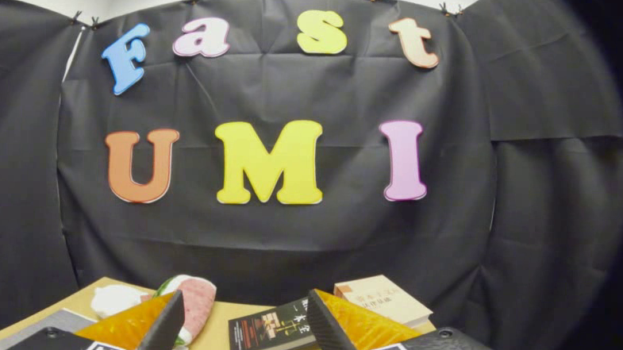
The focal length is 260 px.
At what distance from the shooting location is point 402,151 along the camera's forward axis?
2.811 ft

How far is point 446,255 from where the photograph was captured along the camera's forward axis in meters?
0.85

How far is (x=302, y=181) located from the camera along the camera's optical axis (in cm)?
83.9

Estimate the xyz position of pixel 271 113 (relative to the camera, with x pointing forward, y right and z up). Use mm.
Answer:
(829, -130, 238)

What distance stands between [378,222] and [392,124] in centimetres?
38.8

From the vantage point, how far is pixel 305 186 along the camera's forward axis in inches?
33.01

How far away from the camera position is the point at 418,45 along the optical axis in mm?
870

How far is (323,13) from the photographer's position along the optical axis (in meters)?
0.84

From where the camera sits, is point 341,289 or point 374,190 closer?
point 341,289

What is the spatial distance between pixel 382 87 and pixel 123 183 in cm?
105.8

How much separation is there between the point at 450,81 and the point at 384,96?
34.1cm

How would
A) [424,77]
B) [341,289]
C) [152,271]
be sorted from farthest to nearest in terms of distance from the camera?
[424,77]
[152,271]
[341,289]

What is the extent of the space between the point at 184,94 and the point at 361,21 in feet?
2.61

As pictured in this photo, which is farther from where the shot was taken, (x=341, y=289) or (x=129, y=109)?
(x=129, y=109)

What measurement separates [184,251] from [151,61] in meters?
0.89

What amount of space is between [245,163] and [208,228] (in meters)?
0.29

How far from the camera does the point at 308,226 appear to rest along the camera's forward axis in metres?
0.83

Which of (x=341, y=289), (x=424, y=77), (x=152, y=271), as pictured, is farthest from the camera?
(x=424, y=77)

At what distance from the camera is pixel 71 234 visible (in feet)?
2.35

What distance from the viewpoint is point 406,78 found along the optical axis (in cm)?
87.2

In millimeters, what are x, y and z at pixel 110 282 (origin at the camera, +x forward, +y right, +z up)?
(663, -737, -487)

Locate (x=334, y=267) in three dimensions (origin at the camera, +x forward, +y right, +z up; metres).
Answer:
(0.831, 0.092, -0.360)
